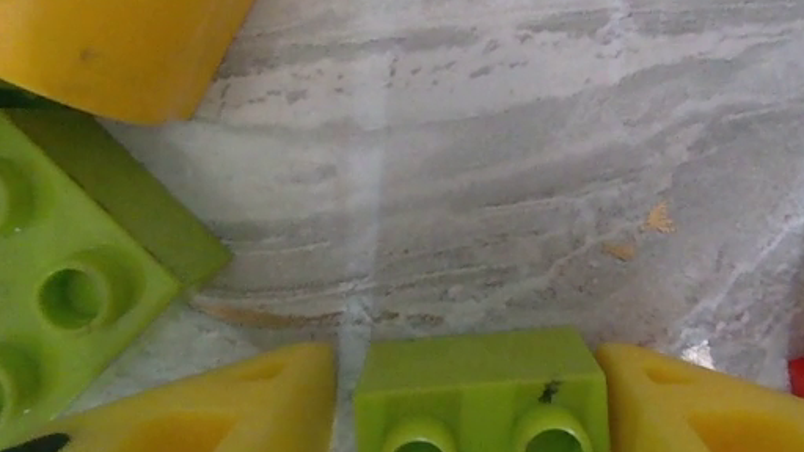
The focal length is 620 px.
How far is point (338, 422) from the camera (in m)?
0.095
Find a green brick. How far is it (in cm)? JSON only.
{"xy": [481, 391], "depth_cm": 7.5}
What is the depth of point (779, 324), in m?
0.095
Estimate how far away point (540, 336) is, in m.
0.090
